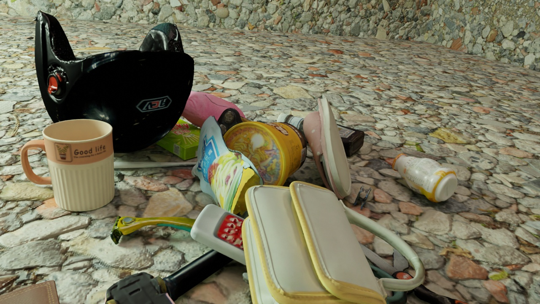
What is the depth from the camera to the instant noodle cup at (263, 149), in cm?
62.9
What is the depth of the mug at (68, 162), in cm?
53.2
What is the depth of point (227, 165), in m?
0.540
